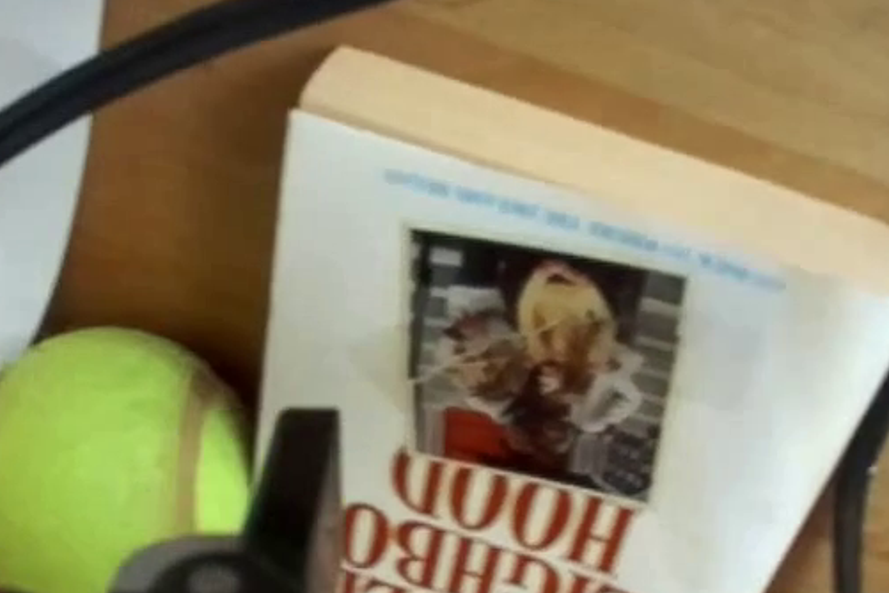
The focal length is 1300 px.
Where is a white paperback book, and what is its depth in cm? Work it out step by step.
Location: (593, 325)
Opposite edges: (277, 252), (804, 518)
Size in pixels = √((804 − 277)² + (518 − 252)²) = 590 px
Real size ≈ 10.6 cm
Distance = focal length × real size / size in pixels = 1300 × 10.6 / 590 = 23.4 cm
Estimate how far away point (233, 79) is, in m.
0.239
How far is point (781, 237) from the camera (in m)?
0.206
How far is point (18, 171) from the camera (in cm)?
26.9
